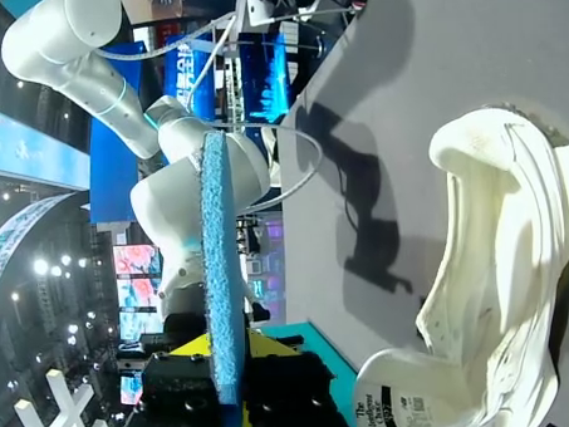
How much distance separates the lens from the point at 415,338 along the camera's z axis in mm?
283

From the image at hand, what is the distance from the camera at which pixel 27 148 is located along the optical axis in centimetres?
261.3

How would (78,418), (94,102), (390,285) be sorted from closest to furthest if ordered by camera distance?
(390,285) < (94,102) < (78,418)

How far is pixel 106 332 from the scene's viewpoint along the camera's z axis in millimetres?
5270

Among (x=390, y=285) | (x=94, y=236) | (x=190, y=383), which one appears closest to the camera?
(x=190, y=383)

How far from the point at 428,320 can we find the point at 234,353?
0.422 feet

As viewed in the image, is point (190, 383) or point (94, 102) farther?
point (94, 102)

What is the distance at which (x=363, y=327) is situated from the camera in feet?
1.355

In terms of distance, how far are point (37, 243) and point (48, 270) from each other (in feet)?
2.101

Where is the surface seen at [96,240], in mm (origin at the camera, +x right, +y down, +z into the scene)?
(-4703, 616, 5452)

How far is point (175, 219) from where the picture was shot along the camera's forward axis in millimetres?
287

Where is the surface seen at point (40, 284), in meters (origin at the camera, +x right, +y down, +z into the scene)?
(-4.529, 1.270, 3.286)

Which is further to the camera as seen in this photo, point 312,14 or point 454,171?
point 312,14

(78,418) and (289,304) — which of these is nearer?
(289,304)

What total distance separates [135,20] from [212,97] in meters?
4.320

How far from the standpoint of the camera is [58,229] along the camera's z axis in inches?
160.52

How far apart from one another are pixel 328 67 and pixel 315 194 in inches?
11.47

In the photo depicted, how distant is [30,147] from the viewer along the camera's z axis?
2.708m

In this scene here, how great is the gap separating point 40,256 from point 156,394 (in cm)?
567.8

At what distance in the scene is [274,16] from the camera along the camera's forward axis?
1.310 m

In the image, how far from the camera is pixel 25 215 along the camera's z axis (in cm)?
288.1

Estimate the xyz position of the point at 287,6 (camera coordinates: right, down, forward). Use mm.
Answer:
(66, -1209, 1211)

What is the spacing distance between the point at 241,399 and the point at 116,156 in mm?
2456
